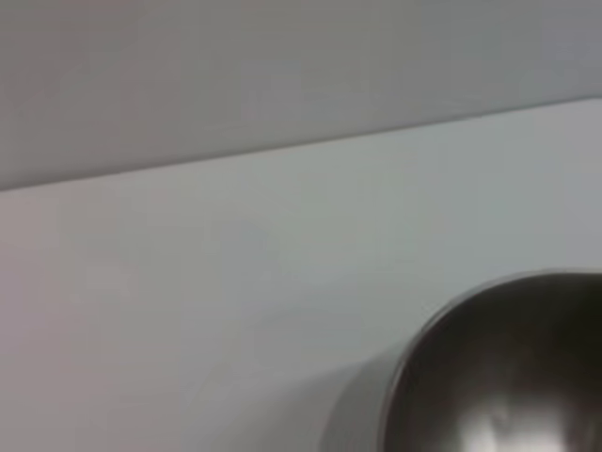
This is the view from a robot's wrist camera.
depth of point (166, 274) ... 41 centimetres
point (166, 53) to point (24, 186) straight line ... 16 centimetres
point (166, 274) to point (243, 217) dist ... 8 centimetres
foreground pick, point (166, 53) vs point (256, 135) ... point (166, 53)
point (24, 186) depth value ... 46 centimetres
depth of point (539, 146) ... 49 centimetres
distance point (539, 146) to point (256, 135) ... 24 centimetres
